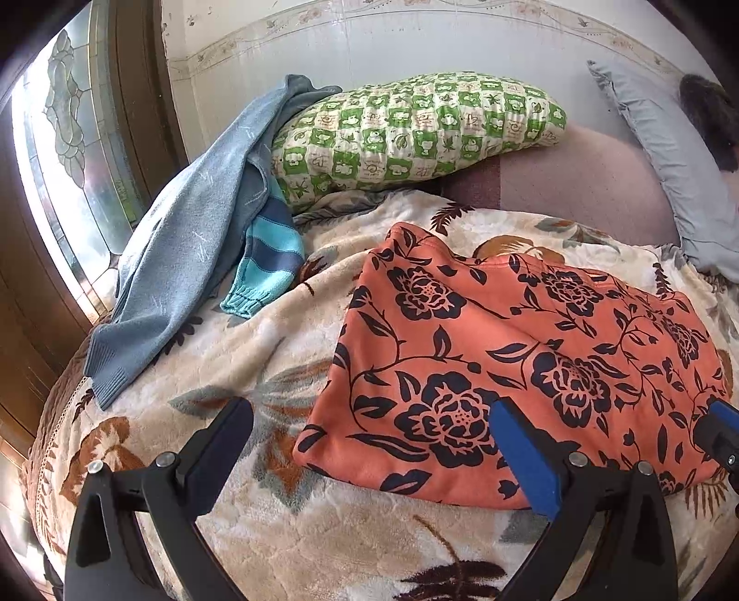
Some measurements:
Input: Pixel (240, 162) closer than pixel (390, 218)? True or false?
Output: true
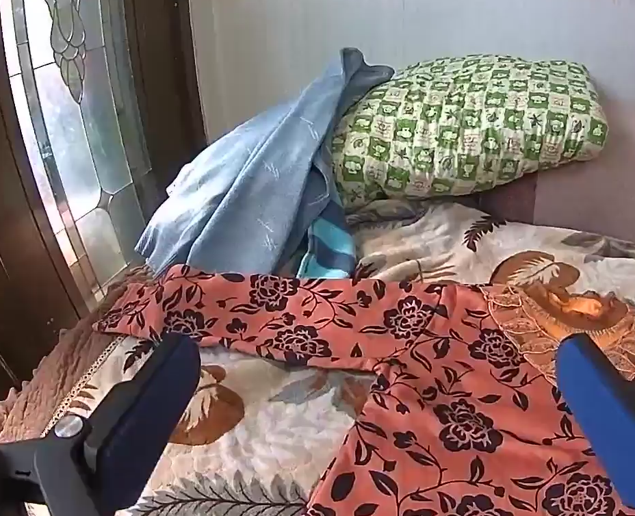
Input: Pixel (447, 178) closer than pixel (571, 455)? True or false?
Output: false
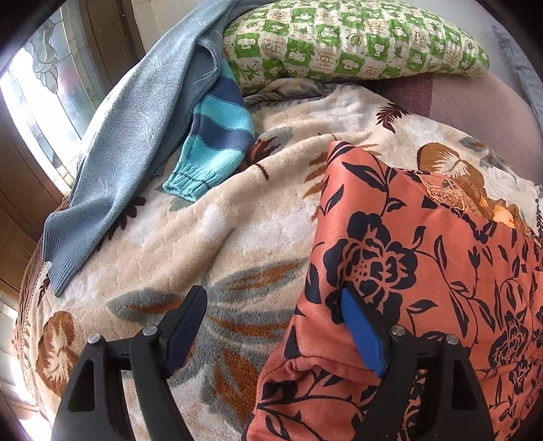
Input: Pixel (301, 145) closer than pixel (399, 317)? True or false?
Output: false
